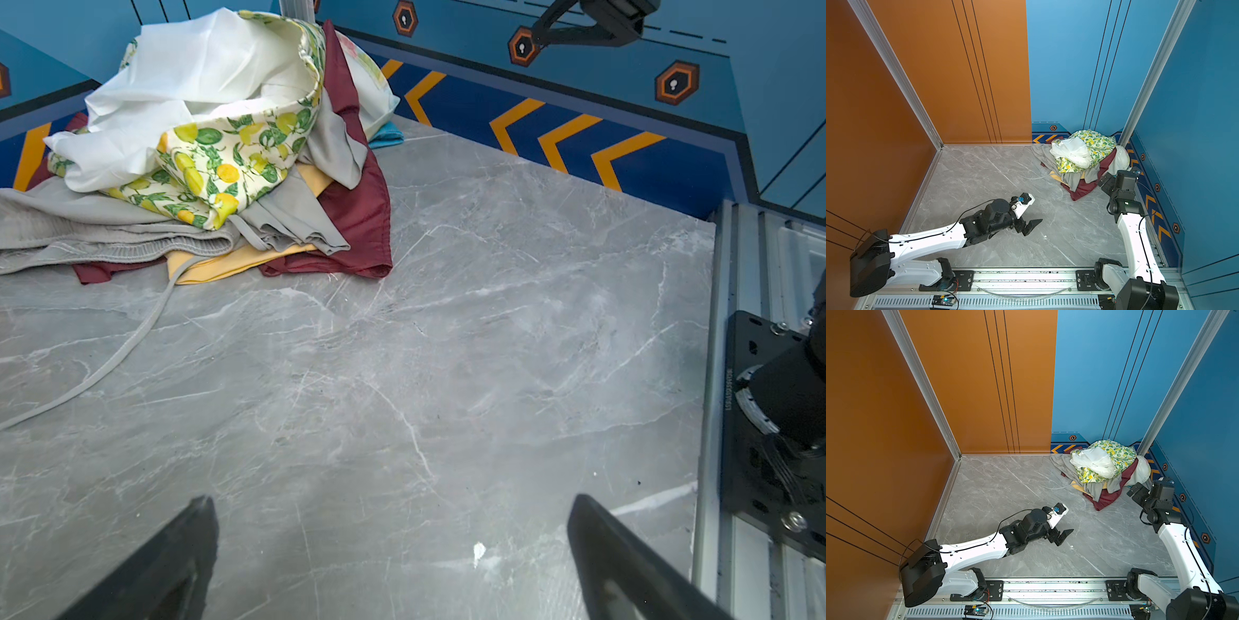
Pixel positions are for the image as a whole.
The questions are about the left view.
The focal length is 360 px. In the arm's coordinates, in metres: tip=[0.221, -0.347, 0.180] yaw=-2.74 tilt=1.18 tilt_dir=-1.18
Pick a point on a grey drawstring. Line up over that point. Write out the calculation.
Grey drawstring: at (119, 353)
Where the gripper would land: (381, 589)
Gap right in the image ≈ -0.228 m
Gap up in the image ≈ 0.152 m
Image right, in the arm's axes = (cos(yaw), sin(yaw)) = (cos(-2.74), sin(-2.74)) = (-0.920, -0.391)
Image up, in the arm's axes = (-sin(yaw), cos(yaw)) = (0.391, -0.920)
Move = gap right × image right + gap up × image up = -0.228 × (-0.920, -0.391) + 0.152 × (0.391, -0.920) = (0.269, -0.051) m
Goal = tip + move = (0.221, -0.347) + (0.269, -0.051) = (0.490, -0.398) m
Length of the move = √(0.269² + (-0.051)²) = 0.274 m
Lined up to begin with (within 0.02 m)? 0.274 ≥ 0.02, so no
